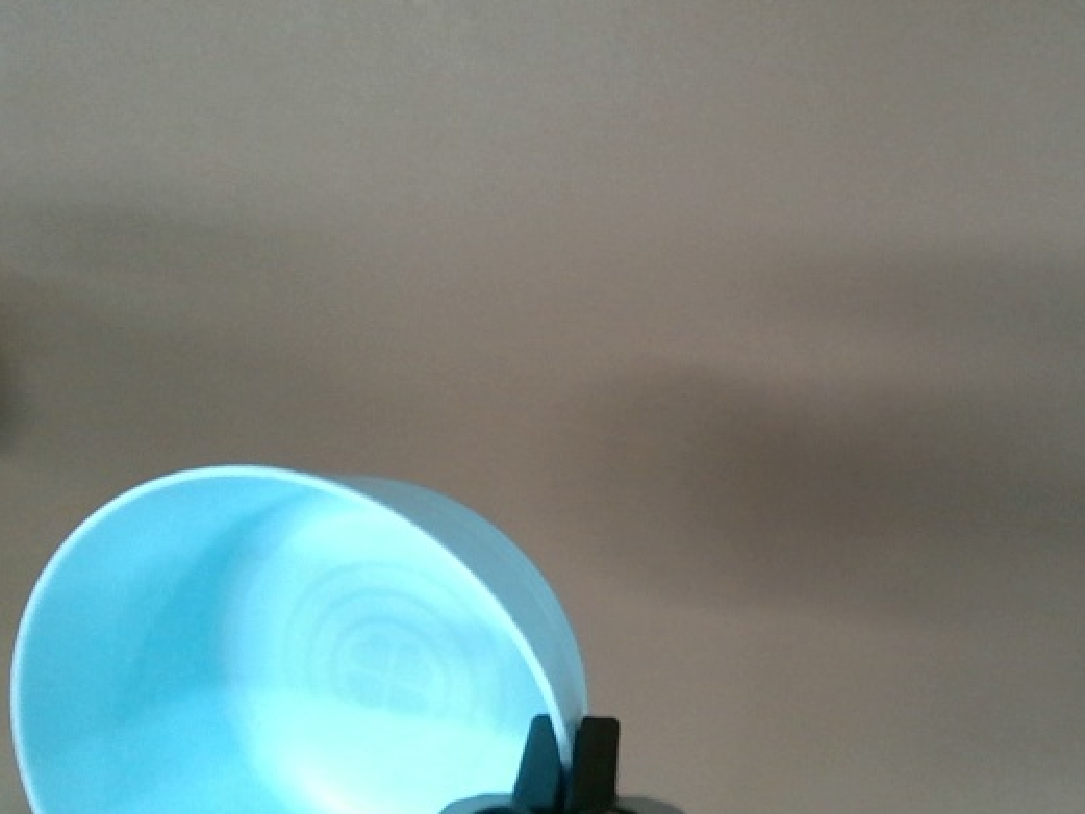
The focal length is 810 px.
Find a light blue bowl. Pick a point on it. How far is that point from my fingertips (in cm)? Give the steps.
Where the fingertips would meet: pixel (579, 765), depth ≈ 16.4 cm
Light blue bowl: pixel (267, 656), depth ≈ 19.4 cm
Forward = object depth − fingertip depth = 19.4 − 16.4 = 3.0 cm
Right of the fingertips ≈ -7.8 cm
Down from the fingertips ≈ -1.5 cm
Straight-line distance = √(forward² + right² + down²) = √(3.0² + (-7.8)² + (-1.5)²) = 8.5 cm
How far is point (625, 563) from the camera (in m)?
0.44
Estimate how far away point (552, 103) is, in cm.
35.5
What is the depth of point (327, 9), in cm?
35.2
